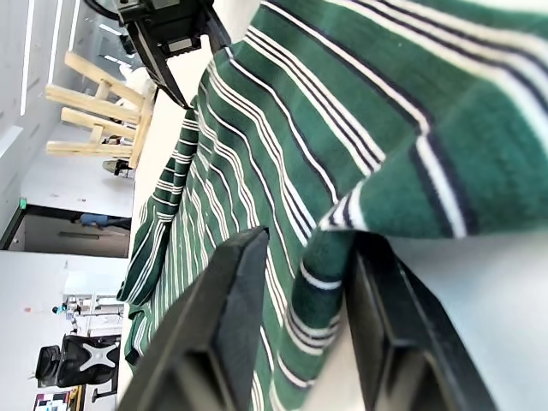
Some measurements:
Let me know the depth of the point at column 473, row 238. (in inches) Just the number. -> 2.8
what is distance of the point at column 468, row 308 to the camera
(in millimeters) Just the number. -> 73
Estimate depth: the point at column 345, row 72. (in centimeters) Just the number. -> 9.3
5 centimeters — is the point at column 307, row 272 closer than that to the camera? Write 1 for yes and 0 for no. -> 0
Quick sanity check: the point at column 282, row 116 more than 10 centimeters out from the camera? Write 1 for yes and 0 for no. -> 1
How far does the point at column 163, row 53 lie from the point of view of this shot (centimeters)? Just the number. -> 24.5
